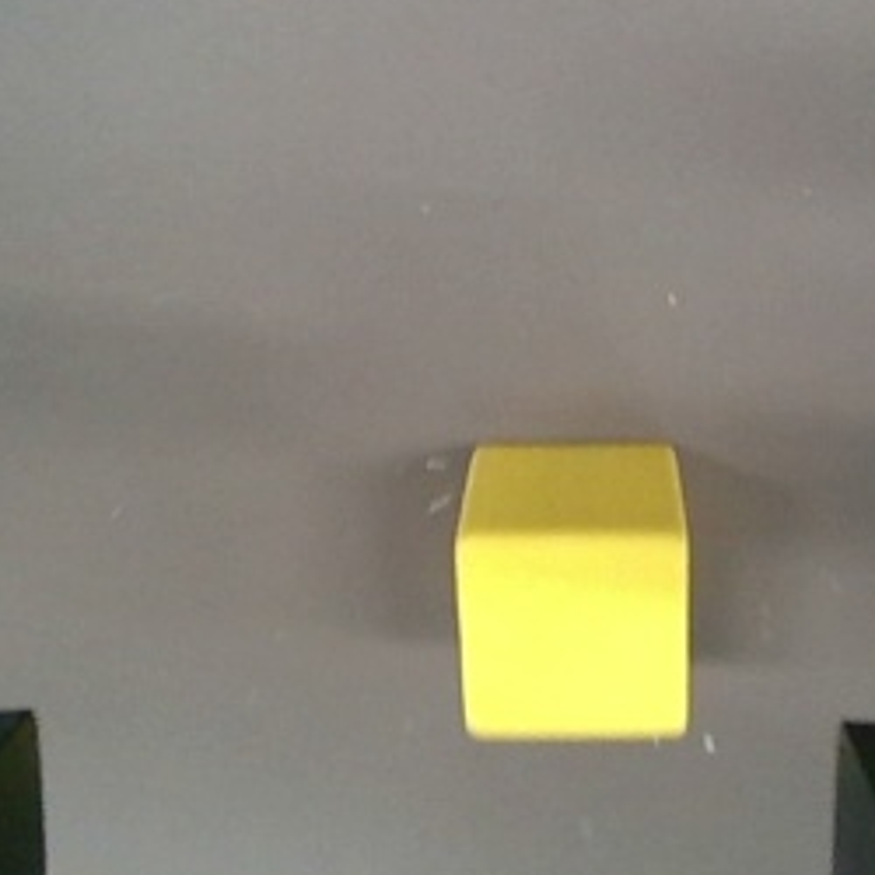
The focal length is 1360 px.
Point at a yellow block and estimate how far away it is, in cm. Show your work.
Pixel: (575, 526)
Edge pixels: (572, 446), (572, 736)
Size in pixels = 736 - 446 = 290 px
True size ≈ 6.6 cm
Depth = focal length × true size / size in pixels = 1360 × 6.6 / 290 = 31.0 cm
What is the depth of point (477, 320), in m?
0.326
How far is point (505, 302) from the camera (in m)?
0.324
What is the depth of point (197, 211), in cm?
32.1
